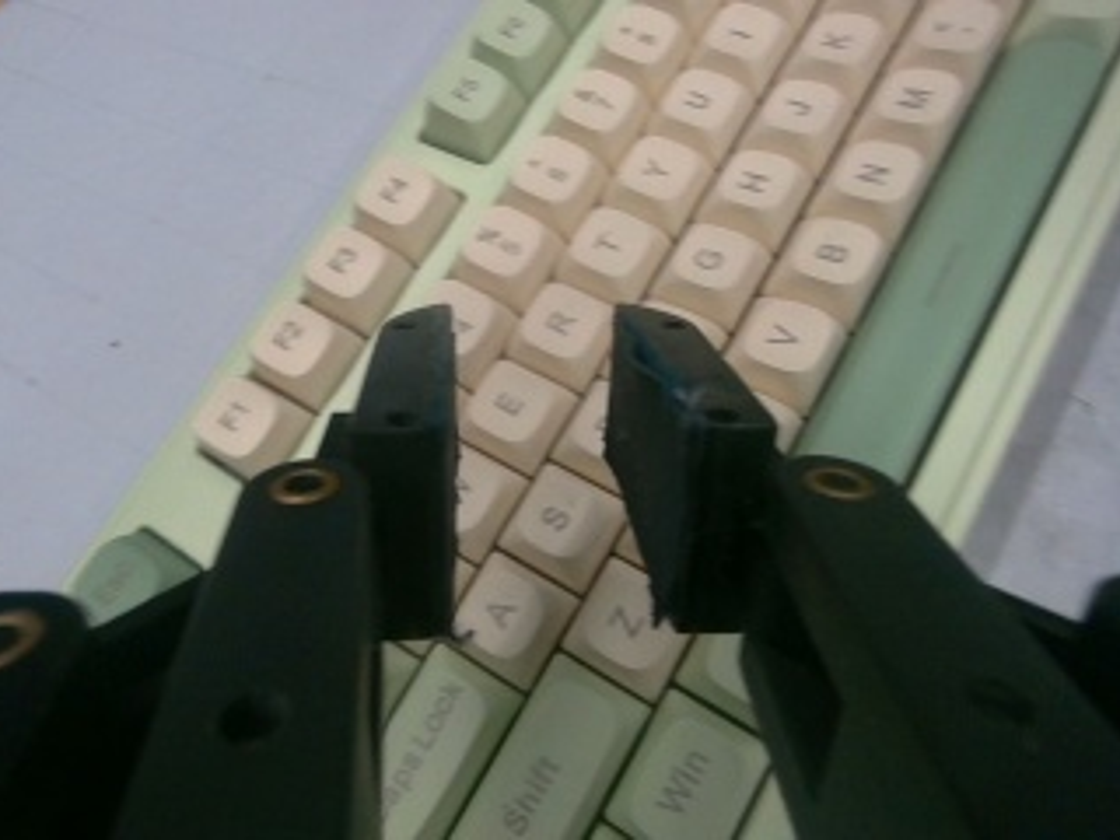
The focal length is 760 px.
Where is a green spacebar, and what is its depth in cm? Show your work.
Pixel: (876, 411)
Opposite edges: (911, 228), (1004, 274)
Size in the image = √((1004 - 911)² + (274 - 228)²) = 104 px
Physical size ≈ 1.7 cm
Distance = focal length × physical size / size in the image = 760 × 1.7 / 104 = 12.4 cm
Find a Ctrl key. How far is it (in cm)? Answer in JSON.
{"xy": [453, 712], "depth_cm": 12.3}
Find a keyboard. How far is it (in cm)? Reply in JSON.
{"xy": [824, 173], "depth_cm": 14.9}
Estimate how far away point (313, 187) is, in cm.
22.0
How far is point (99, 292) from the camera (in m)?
0.227
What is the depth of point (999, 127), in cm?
13.9
